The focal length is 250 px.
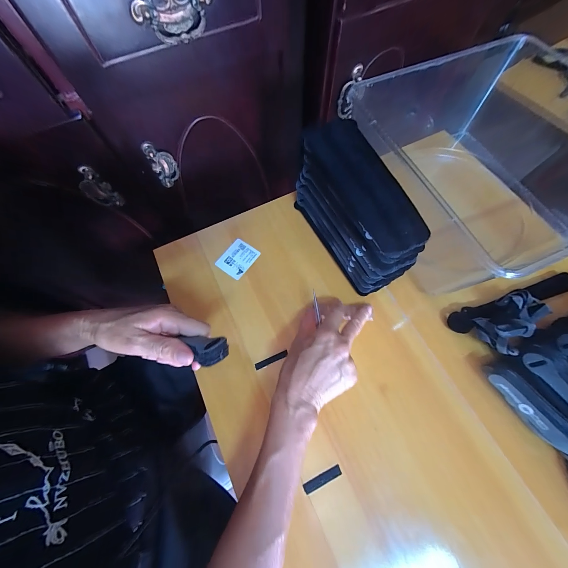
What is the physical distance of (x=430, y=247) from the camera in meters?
0.39

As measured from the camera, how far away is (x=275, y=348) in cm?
34.6

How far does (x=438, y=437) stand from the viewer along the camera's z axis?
297mm

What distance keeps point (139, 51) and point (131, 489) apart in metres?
0.51

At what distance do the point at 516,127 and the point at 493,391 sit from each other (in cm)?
83.0

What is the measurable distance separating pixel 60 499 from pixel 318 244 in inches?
15.93

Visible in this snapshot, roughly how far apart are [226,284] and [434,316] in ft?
1.03

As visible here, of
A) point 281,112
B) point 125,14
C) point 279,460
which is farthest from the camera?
point 281,112

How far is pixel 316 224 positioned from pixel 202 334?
0.25 metres

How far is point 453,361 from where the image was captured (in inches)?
13.19

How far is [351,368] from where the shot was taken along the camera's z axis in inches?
10.83

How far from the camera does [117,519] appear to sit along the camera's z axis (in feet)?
0.81

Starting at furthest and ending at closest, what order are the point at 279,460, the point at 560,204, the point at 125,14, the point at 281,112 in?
the point at 560,204 > the point at 281,112 > the point at 125,14 > the point at 279,460

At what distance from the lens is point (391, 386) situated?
0.33m

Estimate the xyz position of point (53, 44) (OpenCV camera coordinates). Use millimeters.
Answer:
(-251, -260, 271)

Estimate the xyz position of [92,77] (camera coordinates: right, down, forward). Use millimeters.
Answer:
(-233, -252, 303)

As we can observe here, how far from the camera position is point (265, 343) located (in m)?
0.35

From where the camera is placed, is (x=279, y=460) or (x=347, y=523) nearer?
(x=279, y=460)

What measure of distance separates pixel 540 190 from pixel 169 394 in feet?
4.08

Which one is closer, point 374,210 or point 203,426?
point 374,210

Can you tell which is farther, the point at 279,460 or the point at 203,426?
the point at 203,426

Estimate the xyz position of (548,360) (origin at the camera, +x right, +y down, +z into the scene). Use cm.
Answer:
(28.8, 8.3, 27.1)

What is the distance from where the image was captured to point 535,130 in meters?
0.72
